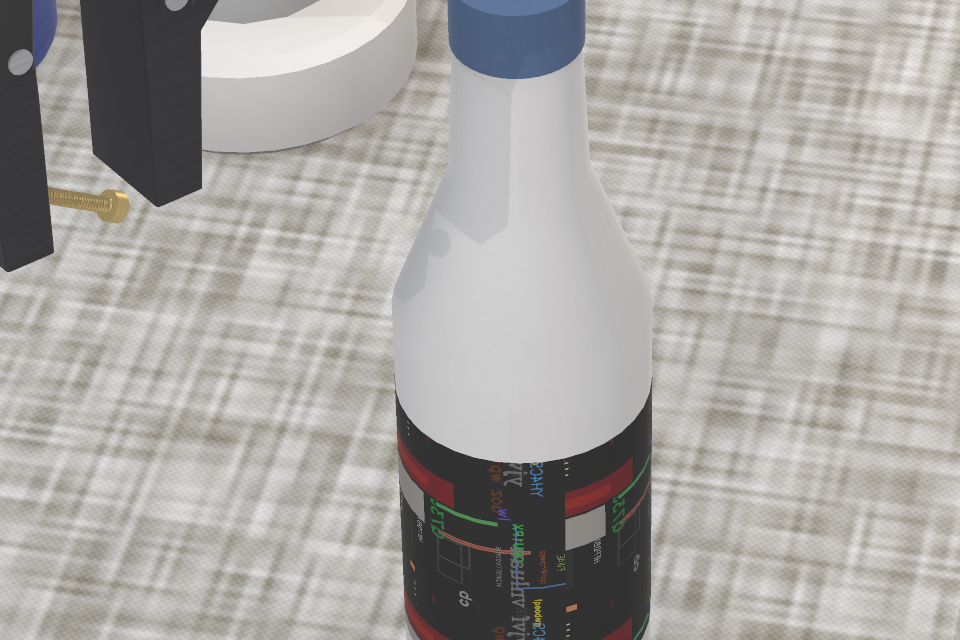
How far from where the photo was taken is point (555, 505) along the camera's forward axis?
1.014m

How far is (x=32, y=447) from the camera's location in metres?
1.182

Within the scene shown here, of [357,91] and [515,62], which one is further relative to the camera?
[357,91]

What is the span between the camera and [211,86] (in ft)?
4.119

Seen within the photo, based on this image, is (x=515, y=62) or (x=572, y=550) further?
(x=572, y=550)

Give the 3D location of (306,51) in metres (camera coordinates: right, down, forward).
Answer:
(-0.050, -0.077, 1.256)

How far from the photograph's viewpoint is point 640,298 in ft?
3.289

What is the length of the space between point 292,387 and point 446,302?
0.216 meters

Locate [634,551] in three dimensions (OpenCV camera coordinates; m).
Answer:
(0.037, 0.055, 1.042)

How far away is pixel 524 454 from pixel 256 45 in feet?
0.944

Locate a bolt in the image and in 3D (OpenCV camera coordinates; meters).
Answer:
(103, 204), at (-0.065, -0.020, 0.763)

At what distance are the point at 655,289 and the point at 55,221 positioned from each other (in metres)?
0.173

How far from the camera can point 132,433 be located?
1.186 metres

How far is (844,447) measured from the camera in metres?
1.176

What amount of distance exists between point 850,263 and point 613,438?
0.785 ft

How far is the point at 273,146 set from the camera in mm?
1270

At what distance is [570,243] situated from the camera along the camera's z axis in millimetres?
980

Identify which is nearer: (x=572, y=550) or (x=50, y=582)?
(x=572, y=550)
